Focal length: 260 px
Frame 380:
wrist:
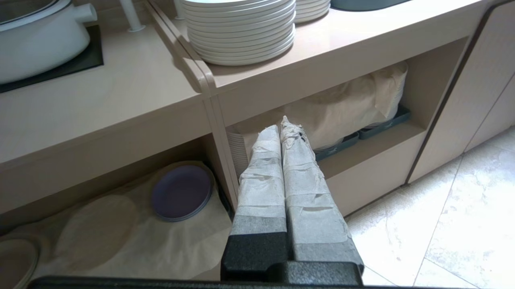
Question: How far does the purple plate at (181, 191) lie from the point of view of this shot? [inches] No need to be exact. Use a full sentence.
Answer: The distance between the lens and the purple plate at (181, 191) is 31 in.

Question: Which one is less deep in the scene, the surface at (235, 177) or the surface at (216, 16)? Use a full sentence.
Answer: In the comparison between the surface at (235, 177) and the surface at (216, 16), the closer to the camera is the surface at (216, 16).

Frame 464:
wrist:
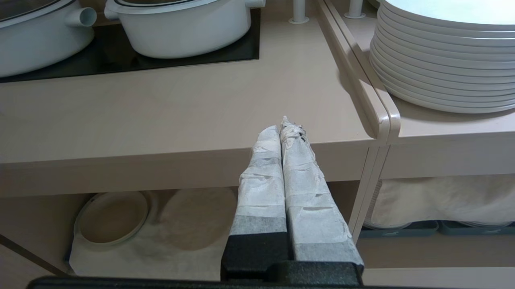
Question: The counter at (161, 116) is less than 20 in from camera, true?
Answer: yes

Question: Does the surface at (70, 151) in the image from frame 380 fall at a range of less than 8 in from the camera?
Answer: no

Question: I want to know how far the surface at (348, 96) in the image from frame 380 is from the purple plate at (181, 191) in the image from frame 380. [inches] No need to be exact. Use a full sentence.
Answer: The segment joining the surface at (348, 96) in the image from frame 380 and the purple plate at (181, 191) in the image from frame 380 has a length of 24 in.

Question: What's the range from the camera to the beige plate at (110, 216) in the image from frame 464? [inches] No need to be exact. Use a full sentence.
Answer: The beige plate at (110, 216) in the image from frame 464 appears at a camera distance of 31 in.

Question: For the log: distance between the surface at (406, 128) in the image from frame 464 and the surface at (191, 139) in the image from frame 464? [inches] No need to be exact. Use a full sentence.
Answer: The estimated distance from the surface at (191, 139) in the image from frame 464 to the surface at (406, 128) in the image from frame 464 is 12 in.

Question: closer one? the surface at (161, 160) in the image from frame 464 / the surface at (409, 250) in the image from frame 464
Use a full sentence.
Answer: Comparing the surface at (161, 160) in the image from frame 464 and the surface at (409, 250) in the image from frame 464, the smaller distance from the camera belongs to the surface at (161, 160) in the image from frame 464.

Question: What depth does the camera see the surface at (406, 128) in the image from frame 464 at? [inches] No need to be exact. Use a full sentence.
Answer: The surface at (406, 128) in the image from frame 464 is at a depth of 14 in.

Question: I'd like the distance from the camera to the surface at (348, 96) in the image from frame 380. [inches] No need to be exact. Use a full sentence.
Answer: The distance between the lens and the surface at (348, 96) in the image from frame 380 is 33 in.

